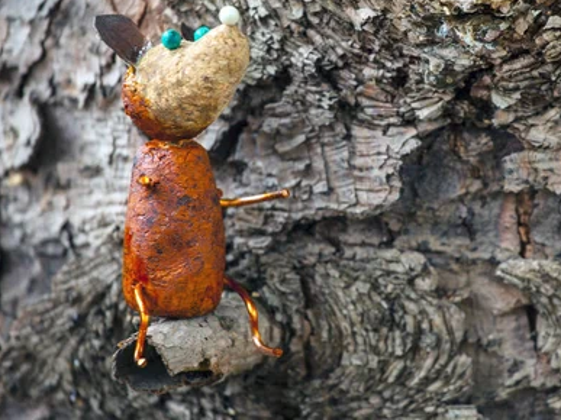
What's the distance from my viewpoint to the orange painted body at pixel (x=174, y=231) (meters)? Answer in JSON.

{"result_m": 0.271}

The handmade mouse figurine — depth (meters)? Answer in JSON.

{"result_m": 0.273}

Give the 3D distance separating the orange painted body at pixel (x=174, y=231) and the orange wire foot at pixel (x=252, y=316). Report lengths in meters. Answer in JSON.

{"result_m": 0.028}

I want the one farther from the camera, the beige fuzzy head at pixel (x=180, y=80) or point (x=96, y=57). Answer in JSON.

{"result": "point (x=96, y=57)"}

